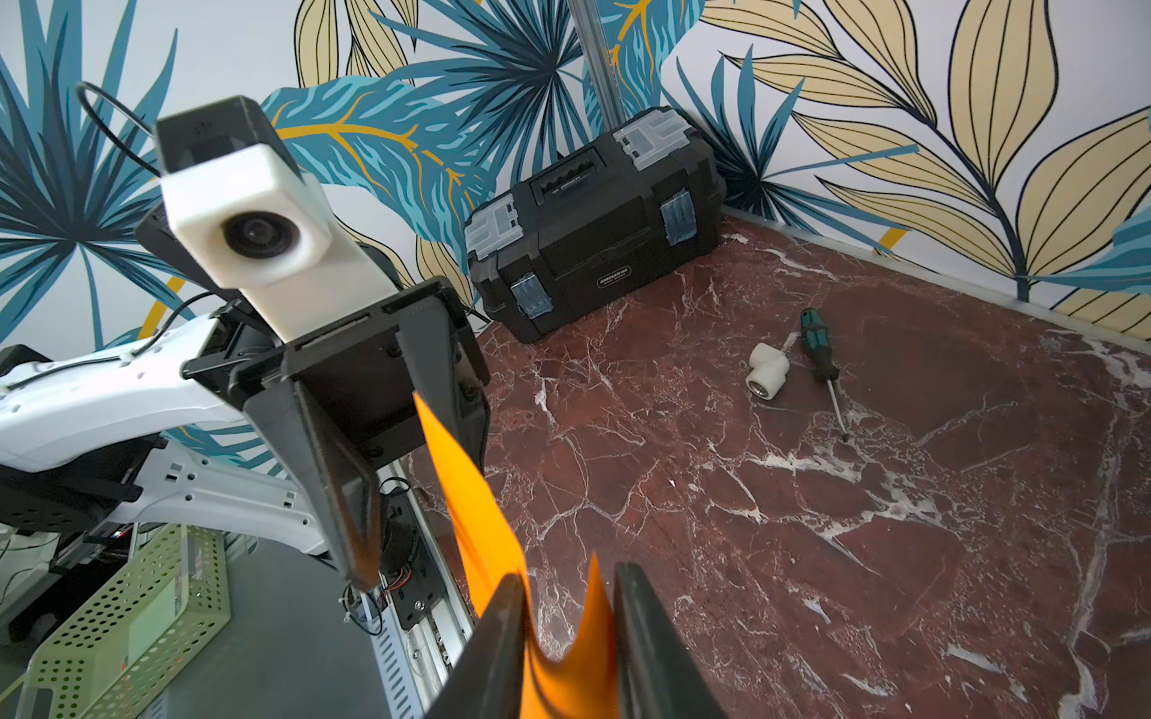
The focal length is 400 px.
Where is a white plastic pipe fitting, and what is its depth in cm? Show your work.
Position in the image: (768, 369)
Endpoints: (758, 397), (774, 347)
Apparent size = sqrt((774 - 758)^2 + (397 - 347)^2) = 52 px
True size ≈ 6.4 cm
Distance = focal length * true size / apparent size = 400 * 6.4 / 52 = 49.2 cm
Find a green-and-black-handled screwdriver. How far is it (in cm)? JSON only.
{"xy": [822, 363], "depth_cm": 50.5}
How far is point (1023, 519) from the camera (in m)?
0.376
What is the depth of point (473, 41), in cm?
63.8
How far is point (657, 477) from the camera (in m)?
0.529
